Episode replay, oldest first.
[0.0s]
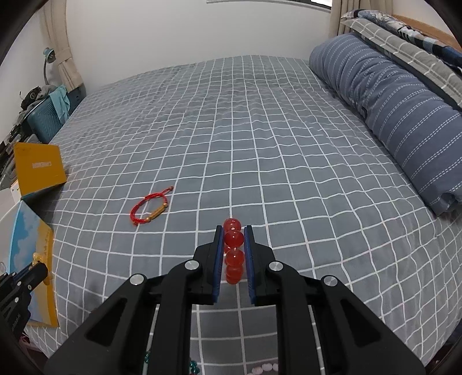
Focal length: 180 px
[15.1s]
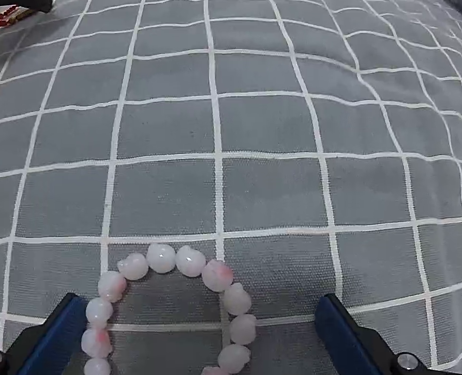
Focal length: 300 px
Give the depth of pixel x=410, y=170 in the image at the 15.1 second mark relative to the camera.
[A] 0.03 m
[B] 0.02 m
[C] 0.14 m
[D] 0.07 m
C
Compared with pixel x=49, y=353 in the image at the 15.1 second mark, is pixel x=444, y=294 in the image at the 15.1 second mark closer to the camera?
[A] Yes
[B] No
B
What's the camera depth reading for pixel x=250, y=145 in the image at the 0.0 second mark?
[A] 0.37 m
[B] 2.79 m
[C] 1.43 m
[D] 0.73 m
A
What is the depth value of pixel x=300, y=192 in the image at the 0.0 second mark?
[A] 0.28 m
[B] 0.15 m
A
